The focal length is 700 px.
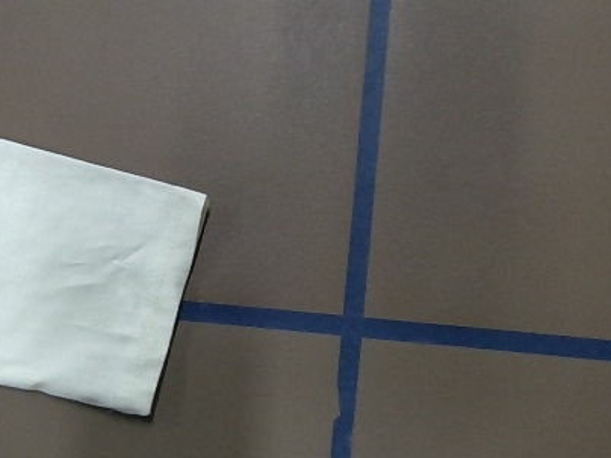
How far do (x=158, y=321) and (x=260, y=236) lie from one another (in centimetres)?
6.7

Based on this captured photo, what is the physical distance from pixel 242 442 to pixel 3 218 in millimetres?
167

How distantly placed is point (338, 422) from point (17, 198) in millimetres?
198

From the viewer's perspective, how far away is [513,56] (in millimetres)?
357

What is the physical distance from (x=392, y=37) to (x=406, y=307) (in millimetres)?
134

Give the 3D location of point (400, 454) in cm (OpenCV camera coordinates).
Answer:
(4.6, 10.9, 33.8)

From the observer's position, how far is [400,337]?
34.3cm

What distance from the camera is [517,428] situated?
0.34 metres

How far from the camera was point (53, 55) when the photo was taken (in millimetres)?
359

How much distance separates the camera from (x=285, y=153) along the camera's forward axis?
1.157 feet

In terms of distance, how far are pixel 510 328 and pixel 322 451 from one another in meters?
0.11

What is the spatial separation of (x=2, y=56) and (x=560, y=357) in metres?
0.32

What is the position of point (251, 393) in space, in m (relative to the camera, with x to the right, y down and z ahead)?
(-0.027, 0.082, 0.342)

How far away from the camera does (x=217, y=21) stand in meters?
0.36

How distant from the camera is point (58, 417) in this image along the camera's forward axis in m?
0.34

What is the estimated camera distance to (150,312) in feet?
1.12

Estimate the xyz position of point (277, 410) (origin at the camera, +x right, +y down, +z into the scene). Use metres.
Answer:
(-0.014, 0.090, 0.341)

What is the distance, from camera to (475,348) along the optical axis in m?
0.34
